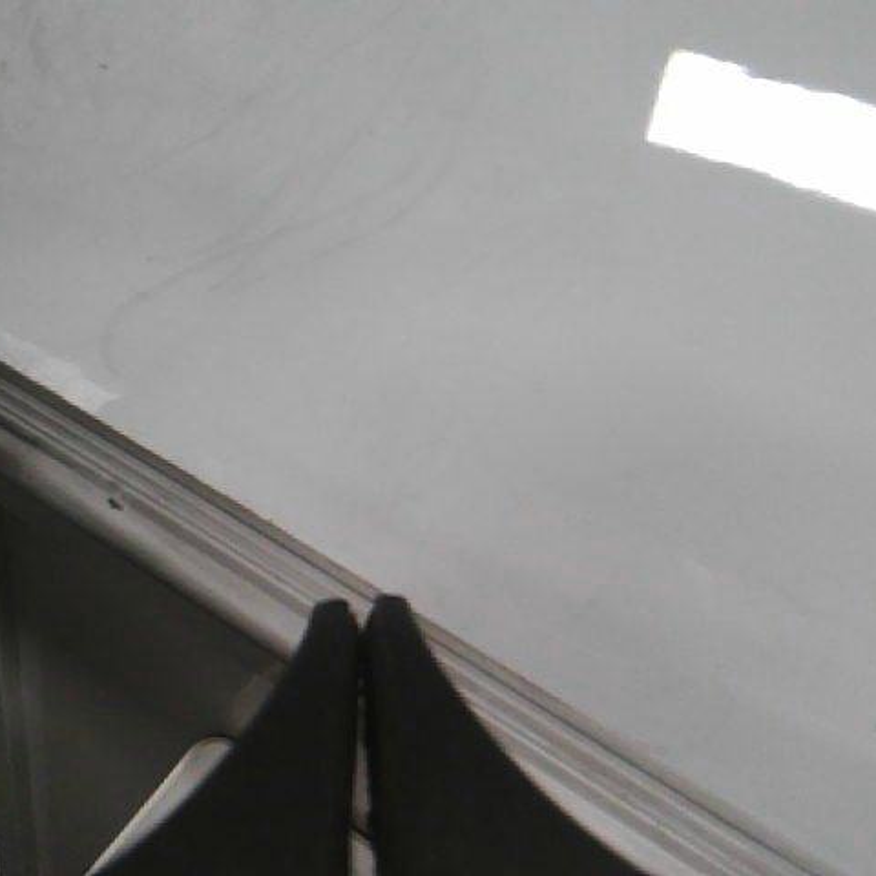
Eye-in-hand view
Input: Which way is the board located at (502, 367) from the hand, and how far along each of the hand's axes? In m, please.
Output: 0.026 meters right, 0.021 meters up and 0.062 meters forward in the hand's frame.
